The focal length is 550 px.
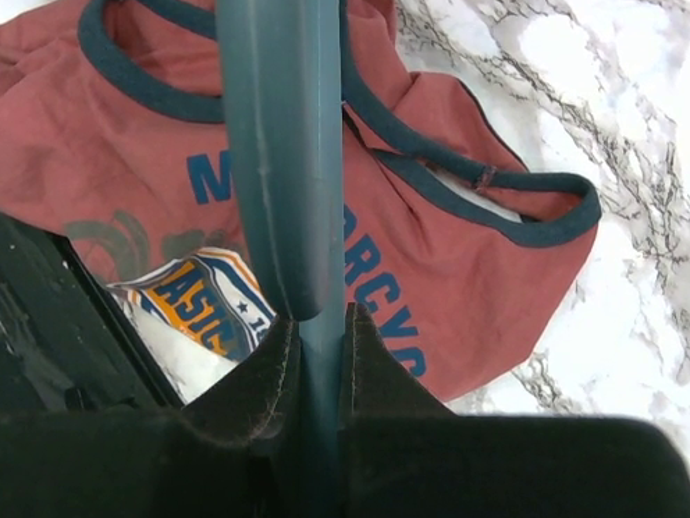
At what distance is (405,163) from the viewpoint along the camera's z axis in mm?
309

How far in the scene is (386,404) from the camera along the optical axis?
8.2 cm

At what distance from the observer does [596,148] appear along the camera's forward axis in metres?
0.356

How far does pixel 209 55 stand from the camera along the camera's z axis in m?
0.308

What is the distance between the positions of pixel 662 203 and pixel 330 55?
12.06 inches

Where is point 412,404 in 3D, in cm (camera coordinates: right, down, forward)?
(1.0, 2.2, 8.2)

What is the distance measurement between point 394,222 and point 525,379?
5.74 inches

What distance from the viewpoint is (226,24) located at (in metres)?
0.061

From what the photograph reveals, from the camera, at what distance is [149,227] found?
30.9cm

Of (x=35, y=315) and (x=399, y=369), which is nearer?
(x=399, y=369)

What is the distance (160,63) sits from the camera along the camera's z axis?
30.9 cm

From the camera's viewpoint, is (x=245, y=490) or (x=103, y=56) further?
(x=103, y=56)

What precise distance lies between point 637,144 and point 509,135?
8.6 cm

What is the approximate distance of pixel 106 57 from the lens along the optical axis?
0.277m

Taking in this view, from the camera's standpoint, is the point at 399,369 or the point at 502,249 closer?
the point at 399,369

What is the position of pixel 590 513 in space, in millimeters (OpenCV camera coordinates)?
(14, 14, 30)

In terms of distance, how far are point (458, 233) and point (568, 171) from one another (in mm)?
106

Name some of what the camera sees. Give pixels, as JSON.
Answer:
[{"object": "hanger", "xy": [276, 116]}]
